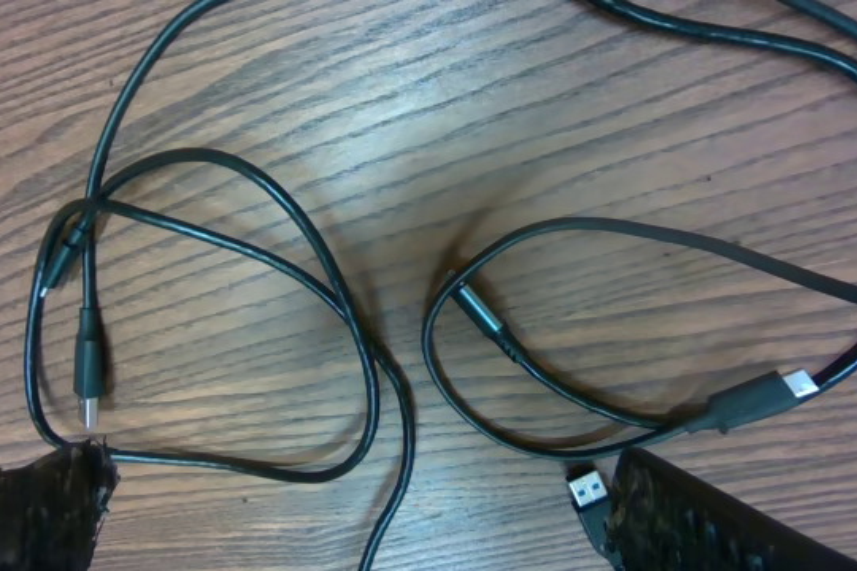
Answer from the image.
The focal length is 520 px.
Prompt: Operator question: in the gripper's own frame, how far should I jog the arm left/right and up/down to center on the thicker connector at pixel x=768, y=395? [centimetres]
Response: 13.5 right, then 3.4 down

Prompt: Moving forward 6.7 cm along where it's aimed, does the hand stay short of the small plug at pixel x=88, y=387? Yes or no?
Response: Yes

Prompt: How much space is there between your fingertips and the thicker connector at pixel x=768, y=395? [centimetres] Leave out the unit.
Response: 15.4

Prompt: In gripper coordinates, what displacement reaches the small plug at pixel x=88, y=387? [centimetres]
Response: 11.5 left, then 5.7 down, then 10.2 forward

